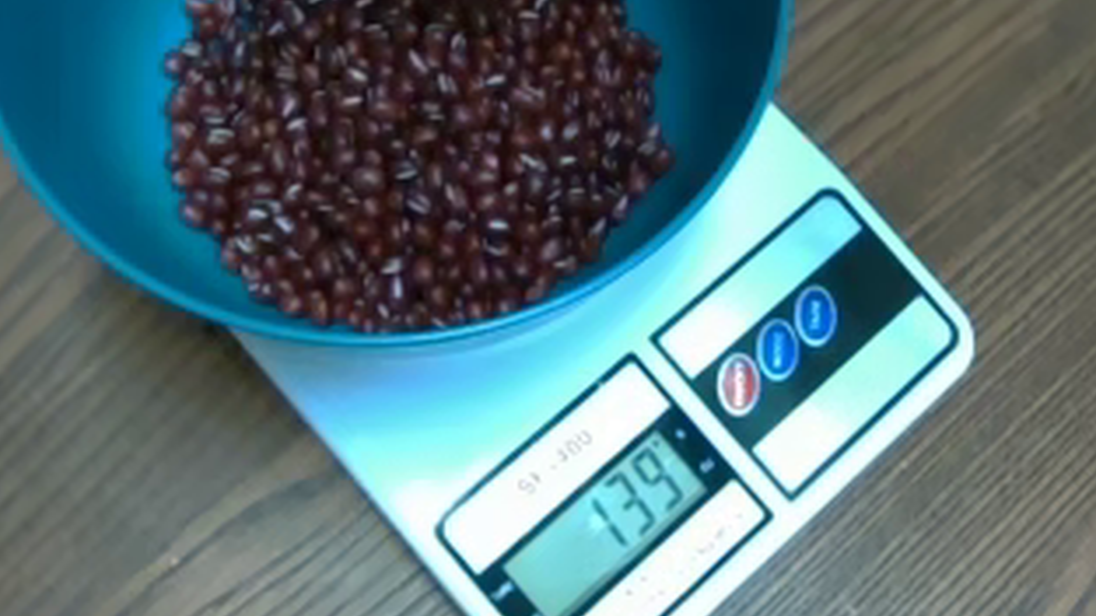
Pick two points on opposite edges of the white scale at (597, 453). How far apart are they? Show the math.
Physical span ~ 15.0 cm
Edge pixels: (406, 537), (842, 179)
Span in the image = sqrt((842 - 406)**2 + (537 - 179)**2) = 564 px
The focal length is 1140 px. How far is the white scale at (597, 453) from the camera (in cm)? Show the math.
Depth = focal length * physical span / span in the image = 1140 * 15.0 / 564 = 30.3 cm
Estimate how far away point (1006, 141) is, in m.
0.342
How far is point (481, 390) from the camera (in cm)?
29.1
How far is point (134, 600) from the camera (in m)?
0.289
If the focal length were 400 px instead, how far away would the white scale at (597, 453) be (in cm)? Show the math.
Depth = focal length * physical span / span in the image = 400 * 15.0 / 564 = 10.6 cm
